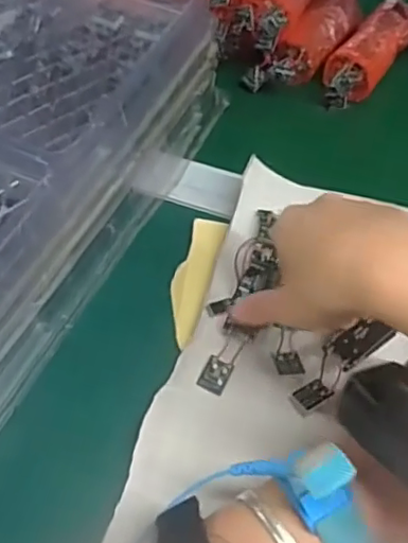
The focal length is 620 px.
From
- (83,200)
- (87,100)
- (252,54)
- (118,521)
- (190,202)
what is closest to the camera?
(118,521)

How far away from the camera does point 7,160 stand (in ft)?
1.207

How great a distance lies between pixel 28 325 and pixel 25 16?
241 millimetres

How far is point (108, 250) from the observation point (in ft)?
1.336

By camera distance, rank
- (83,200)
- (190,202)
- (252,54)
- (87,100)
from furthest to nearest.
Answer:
1. (252,54)
2. (190,202)
3. (87,100)
4. (83,200)

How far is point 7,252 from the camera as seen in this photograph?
32.1 centimetres

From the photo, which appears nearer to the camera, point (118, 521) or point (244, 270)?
point (118, 521)

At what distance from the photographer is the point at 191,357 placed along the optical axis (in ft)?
1.199

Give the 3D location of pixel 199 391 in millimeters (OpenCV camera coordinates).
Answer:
(-2, 68, 359)

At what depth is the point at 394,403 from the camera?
0.232 meters

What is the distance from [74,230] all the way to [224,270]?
9.5 centimetres

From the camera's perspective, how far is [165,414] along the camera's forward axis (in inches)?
13.69

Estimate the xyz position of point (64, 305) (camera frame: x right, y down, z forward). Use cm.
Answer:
(-8.4, 2.0, 37.9)

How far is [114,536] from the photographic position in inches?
12.47

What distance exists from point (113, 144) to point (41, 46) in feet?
0.368

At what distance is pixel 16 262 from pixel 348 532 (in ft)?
0.673

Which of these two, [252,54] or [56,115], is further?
[252,54]

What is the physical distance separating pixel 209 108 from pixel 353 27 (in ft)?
0.539

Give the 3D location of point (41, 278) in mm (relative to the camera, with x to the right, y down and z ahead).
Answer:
(-90, 3, 350)

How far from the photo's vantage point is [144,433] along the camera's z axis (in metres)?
0.339

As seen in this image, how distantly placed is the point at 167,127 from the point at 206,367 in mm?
169

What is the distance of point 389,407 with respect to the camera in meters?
0.233

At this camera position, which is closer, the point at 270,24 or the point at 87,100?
the point at 87,100
